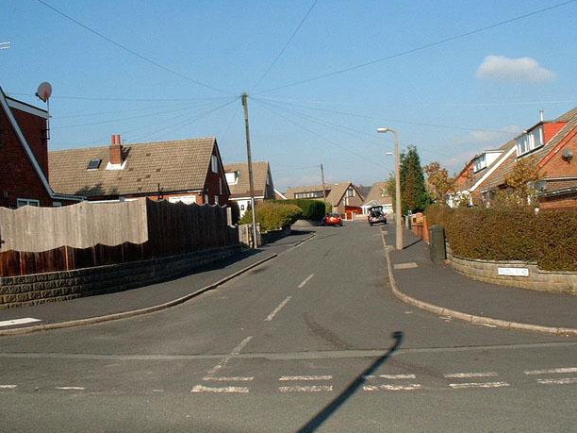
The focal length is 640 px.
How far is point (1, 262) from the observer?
52.5 feet

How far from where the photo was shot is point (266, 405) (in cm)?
727

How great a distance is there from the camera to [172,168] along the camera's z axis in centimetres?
4521

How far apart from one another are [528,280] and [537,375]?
8.66 meters

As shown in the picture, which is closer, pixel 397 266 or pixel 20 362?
pixel 20 362

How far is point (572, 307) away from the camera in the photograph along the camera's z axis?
13791mm

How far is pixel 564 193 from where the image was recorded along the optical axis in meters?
30.6

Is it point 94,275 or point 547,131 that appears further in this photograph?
point 547,131

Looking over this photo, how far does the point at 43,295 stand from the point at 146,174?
28690 millimetres

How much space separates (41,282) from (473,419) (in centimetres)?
1314

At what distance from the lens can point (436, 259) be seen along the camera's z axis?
75.7 feet

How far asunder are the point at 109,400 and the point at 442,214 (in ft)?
70.3

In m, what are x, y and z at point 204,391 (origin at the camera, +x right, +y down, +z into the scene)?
(-1.06, 2.19, 7.97)

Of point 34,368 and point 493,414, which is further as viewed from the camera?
point 34,368

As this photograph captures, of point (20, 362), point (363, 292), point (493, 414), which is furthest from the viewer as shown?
point (363, 292)

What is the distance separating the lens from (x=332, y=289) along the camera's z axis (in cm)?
1944

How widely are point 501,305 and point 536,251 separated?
9.68 feet

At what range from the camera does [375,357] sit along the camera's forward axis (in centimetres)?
999

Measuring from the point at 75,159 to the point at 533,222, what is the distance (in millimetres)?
38506

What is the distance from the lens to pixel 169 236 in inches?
956

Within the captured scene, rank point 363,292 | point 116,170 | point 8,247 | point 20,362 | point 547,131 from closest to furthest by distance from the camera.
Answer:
point 20,362 → point 363,292 → point 8,247 → point 547,131 → point 116,170

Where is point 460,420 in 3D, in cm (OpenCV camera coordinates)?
(174, 206, 649)

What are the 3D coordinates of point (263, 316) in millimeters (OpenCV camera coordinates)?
(-581, 2321, 14821)
